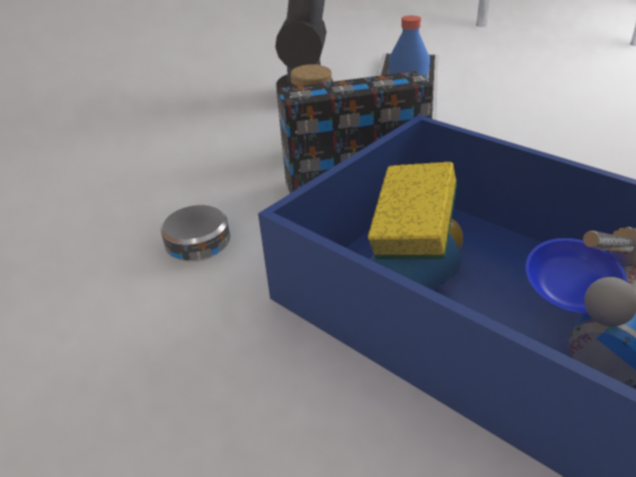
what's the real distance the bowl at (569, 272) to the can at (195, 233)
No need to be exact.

434 mm

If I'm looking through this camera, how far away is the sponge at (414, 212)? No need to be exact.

556 mm

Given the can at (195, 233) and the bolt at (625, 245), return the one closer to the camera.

The bolt

